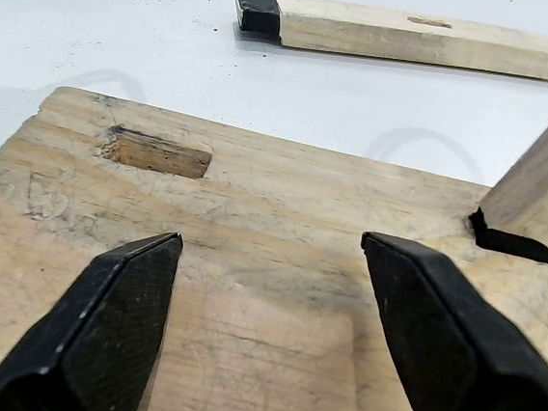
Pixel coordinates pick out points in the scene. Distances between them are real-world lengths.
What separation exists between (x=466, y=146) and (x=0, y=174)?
23.0 centimetres

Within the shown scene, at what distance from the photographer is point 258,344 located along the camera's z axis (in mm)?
88

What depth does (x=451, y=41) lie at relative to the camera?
0.207 metres

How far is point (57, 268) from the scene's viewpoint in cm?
9.2

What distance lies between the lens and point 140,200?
11.4cm

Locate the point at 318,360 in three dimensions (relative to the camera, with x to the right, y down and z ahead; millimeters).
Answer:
(14, 47, 87)

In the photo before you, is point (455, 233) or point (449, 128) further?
point (449, 128)

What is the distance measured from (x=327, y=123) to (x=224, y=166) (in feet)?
0.258

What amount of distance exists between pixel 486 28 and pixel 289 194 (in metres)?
0.210

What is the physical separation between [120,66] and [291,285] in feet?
0.564

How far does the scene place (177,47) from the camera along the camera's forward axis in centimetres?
20.1

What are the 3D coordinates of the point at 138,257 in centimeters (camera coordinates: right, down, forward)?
(-3.4, 1.3, 7.3)

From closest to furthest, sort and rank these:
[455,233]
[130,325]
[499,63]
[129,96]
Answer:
[130,325], [455,233], [129,96], [499,63]

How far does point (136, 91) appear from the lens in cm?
17.2

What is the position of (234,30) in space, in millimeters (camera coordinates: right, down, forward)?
(-28, -125, 219)

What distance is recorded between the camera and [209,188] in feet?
0.393

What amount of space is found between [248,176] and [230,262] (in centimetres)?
4.0

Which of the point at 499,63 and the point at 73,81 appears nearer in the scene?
the point at 73,81

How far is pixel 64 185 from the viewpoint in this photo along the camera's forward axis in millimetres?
113

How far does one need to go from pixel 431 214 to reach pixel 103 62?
202 millimetres

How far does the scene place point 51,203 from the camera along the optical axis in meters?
0.108

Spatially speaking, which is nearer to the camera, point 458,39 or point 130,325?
point 130,325

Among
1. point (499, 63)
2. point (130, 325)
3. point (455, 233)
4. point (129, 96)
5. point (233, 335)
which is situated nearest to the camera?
point (130, 325)
